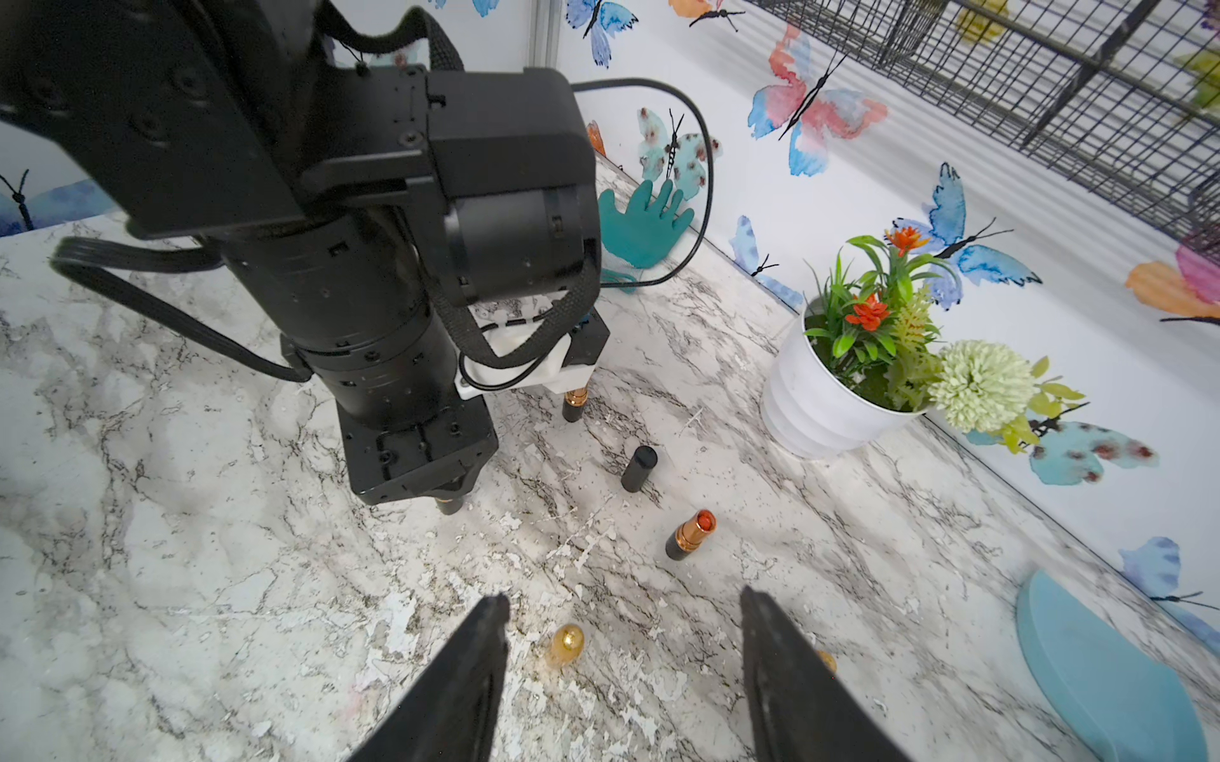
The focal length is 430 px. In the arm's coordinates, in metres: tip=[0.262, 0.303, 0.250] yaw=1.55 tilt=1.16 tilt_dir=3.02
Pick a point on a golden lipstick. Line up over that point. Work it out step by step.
Golden lipstick: at (567, 646)
Going straight down, the gripper lands at: (531, 703)
Error right in the picture: about 0.012 m
Error up in the picture: about 0.021 m
Picture right, in the arm's axes = (cos(yaw), sin(yaw)) = (cos(1.55), sin(1.55)) = (0.021, 1.000)
Picture up, in the arm's axes = (-sin(yaw), cos(yaw)) = (-1.000, 0.021)
Move = error right * picture right + error up * picture up = 0.012 * (0.021, 1.000) + 0.021 * (-1.000, 0.021) = (-0.021, 0.012) m
Target = tip + move = (0.262, 0.303) + (-0.021, 0.012) = (0.241, 0.315) m
Length of the move = sqrt((-0.021)^2 + 0.012^2) = 0.024 m
Already lined up (within 0.02 m)? 0.024 >= 0.02, so no
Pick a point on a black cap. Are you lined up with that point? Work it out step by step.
Black cap: at (639, 469)
Going straight down, the gripper lands at: (531, 703)
Error right in the picture: about 0.065 m
Error up in the picture: about 0.142 m
Picture right, in the arm's axes = (cos(yaw), sin(yaw)) = (cos(1.55), sin(1.55)) = (0.021, 1.000)
Picture up, in the arm's axes = (-sin(yaw), cos(yaw)) = (-1.000, 0.021)
Move = error right * picture right + error up * picture up = 0.065 * (0.021, 1.000) + 0.142 * (-1.000, 0.021) = (-0.141, 0.068) m
Target = tip + move = (0.262, 0.303) + (-0.141, 0.068) = (0.121, 0.371) m
Length of the move = sqrt((-0.141)^2 + 0.068^2) = 0.157 m
Lined up (within 0.02 m)? 0.157 >= 0.02, so no
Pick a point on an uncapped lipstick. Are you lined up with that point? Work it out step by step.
Uncapped lipstick: at (691, 534)
Going straight down, the gripper lands at: (531, 703)
Error right in the picture: about 0.098 m
Error up in the picture: about 0.092 m
Picture right, in the arm's axes = (cos(yaw), sin(yaw)) = (cos(1.55), sin(1.55)) = (0.021, 1.000)
Picture up, in the arm's axes = (-sin(yaw), cos(yaw)) = (-1.000, 0.021)
Move = error right * picture right + error up * picture up = 0.098 * (0.021, 1.000) + 0.092 * (-1.000, 0.021) = (-0.090, 0.100) m
Target = tip + move = (0.262, 0.303) + (-0.090, 0.100) = (0.172, 0.403) m
Length of the move = sqrt((-0.090)^2 + 0.100^2) = 0.135 m
Lined up (within 0.02 m)? 0.135 >= 0.02, so no
